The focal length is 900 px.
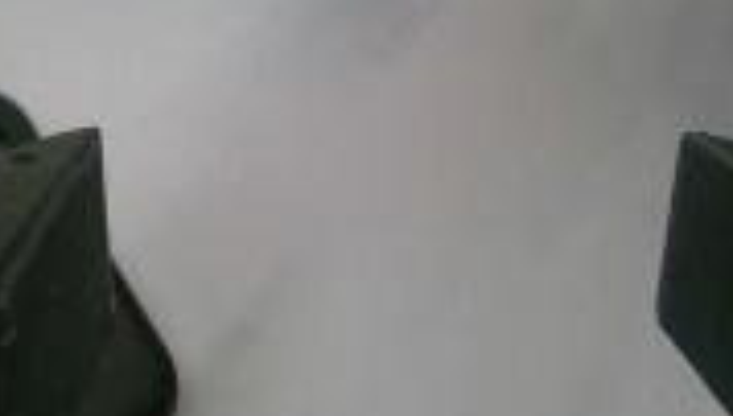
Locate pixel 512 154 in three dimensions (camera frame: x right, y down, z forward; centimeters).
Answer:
(3.4, -1.3, 21.5)

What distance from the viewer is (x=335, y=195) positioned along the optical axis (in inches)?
7.60

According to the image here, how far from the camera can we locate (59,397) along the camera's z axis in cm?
8.3

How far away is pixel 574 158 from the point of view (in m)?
0.221

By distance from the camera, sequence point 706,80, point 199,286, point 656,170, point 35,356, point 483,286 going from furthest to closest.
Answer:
point 706,80
point 656,170
point 483,286
point 199,286
point 35,356

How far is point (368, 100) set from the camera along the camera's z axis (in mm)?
208

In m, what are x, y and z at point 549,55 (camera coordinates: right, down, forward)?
(0.047, -0.040, 0.235)

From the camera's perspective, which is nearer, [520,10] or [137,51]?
[137,51]

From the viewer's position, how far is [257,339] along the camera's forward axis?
171mm

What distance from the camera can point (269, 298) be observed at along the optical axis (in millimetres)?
176

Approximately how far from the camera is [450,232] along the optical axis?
198 mm

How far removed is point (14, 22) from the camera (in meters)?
0.187

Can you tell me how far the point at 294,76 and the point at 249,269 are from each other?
5.1cm

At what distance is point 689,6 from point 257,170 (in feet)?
0.483

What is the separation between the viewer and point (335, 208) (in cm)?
19.1

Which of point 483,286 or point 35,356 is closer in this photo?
point 35,356

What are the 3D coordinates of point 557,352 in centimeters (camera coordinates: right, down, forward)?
(4.0, 3.0, 19.2)

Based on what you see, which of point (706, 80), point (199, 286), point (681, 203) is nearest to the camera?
point (681, 203)

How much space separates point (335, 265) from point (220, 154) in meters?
0.034

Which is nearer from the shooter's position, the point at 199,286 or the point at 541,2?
the point at 199,286

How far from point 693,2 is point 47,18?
182 mm

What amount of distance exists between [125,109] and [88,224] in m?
0.099
